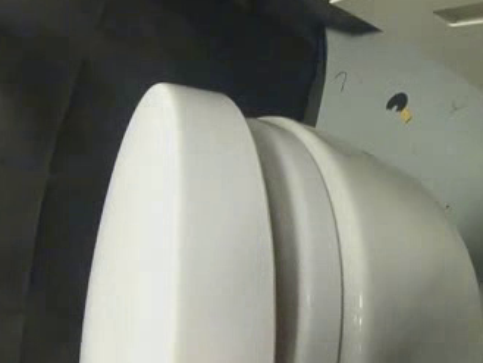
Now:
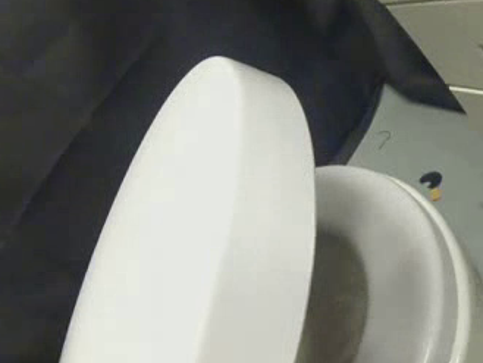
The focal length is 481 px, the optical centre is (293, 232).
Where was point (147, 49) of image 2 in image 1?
[76, 86]
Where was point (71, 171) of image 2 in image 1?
[58, 223]
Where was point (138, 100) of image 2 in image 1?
[89, 135]
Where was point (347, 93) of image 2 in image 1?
[298, 50]
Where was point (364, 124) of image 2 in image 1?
[320, 74]
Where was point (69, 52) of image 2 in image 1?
[5, 116]
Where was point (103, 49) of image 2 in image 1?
[34, 101]
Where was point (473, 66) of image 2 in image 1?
out of view
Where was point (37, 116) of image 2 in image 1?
[4, 185]
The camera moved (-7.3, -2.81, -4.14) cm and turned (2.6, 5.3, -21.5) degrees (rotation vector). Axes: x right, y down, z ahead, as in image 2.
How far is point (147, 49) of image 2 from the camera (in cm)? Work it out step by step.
In image 1: (76, 86)
Lens distortion: too large to triangulate
Estimated depth ~ 87.8 cm
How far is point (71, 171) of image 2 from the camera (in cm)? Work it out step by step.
In image 1: (58, 223)
Lens distortion: too large to triangulate
Estimated depth ~ 89.9 cm
